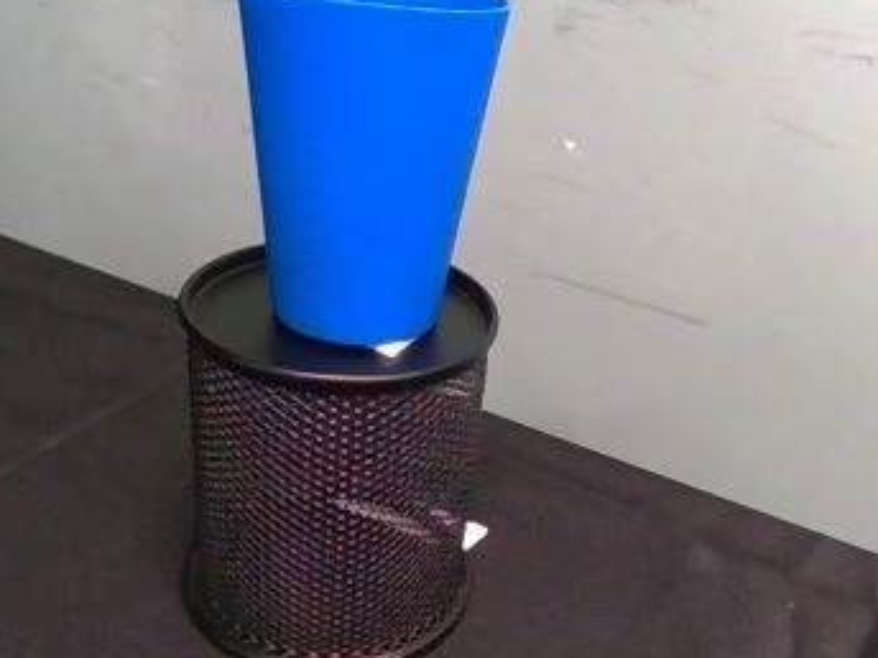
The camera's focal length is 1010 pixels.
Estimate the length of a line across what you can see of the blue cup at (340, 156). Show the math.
Physical size ≈ 4.9 cm
Edges: (256, 149), (470, 168)
Apparent size = sqrt((470 - 256)^2 + (168 - 149)^2) = 215 px
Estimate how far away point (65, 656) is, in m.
0.28
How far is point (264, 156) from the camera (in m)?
0.23
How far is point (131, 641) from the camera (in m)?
0.29
